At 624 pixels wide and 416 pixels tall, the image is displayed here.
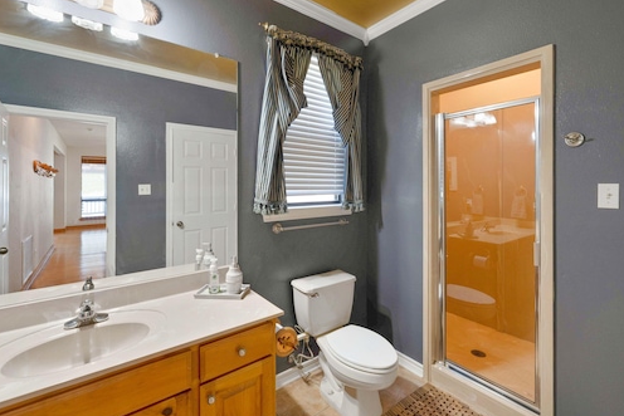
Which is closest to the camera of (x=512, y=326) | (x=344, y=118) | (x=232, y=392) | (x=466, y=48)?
(x=232, y=392)

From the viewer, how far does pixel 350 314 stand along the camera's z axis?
2.16 meters

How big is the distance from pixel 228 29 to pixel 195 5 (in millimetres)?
192

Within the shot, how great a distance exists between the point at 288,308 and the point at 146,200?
111 centimetres

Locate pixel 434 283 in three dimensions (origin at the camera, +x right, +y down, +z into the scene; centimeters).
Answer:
(85, 51, 201)

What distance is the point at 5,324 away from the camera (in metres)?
1.17

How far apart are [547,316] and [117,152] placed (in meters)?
2.23

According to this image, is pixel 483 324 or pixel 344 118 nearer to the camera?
pixel 344 118

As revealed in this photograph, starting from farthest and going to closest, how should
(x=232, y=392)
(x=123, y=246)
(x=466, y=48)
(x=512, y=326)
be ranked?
(x=512, y=326) → (x=466, y=48) → (x=123, y=246) → (x=232, y=392)

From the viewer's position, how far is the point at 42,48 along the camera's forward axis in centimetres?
121

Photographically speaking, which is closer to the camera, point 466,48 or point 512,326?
point 466,48

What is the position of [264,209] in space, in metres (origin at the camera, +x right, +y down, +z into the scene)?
(-0.27, 0.00, 1.76)

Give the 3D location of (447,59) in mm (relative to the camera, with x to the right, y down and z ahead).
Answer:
(864, -945, 1815)

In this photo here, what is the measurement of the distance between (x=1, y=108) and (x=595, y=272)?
259cm

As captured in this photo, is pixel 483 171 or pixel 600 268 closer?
pixel 600 268

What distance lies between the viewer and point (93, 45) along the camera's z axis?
133 cm

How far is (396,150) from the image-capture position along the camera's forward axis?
2.16 m

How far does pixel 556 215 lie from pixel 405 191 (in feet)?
2.89

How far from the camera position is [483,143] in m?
2.35

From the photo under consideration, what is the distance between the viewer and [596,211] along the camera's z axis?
51.6 inches

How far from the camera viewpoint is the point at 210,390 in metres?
1.15

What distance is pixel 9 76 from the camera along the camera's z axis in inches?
45.5

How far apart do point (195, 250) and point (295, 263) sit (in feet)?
2.21
